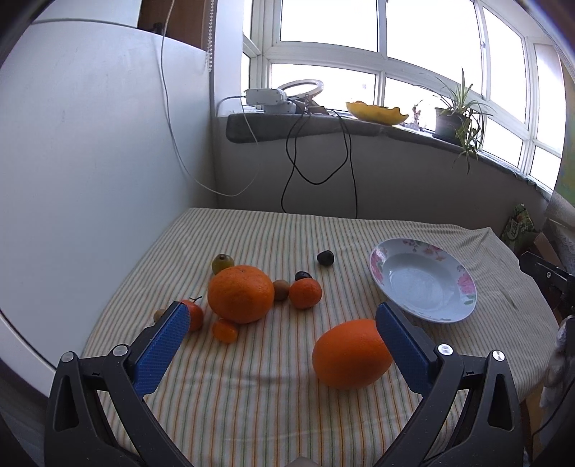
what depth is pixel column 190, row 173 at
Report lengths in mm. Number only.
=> 472
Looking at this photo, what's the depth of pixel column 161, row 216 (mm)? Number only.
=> 379
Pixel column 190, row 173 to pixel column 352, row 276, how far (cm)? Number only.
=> 41.6
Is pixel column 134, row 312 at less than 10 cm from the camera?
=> No
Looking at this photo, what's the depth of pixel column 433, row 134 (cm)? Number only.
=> 57.8
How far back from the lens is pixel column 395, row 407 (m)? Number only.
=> 0.145
